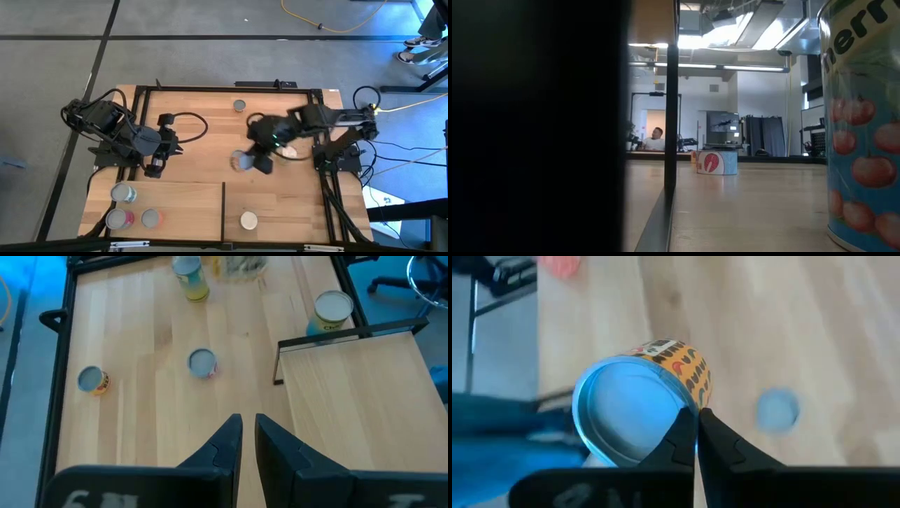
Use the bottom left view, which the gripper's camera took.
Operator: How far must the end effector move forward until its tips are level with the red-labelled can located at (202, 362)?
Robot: 395 mm
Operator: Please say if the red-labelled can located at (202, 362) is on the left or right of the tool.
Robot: left
